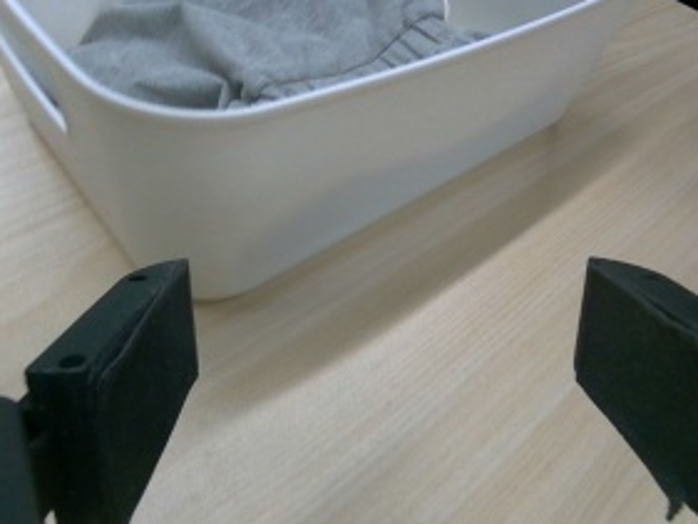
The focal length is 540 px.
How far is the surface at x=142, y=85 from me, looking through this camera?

Maybe 23.4 cm.

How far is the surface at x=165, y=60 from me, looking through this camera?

Maybe 25.0 cm.

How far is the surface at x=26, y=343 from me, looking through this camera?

Maybe 18.4 cm.

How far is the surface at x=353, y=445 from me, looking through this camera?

Maybe 18.2 cm.

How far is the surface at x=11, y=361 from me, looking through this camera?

Maybe 18.0 cm.

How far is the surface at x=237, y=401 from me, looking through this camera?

Maybe 18.5 cm.

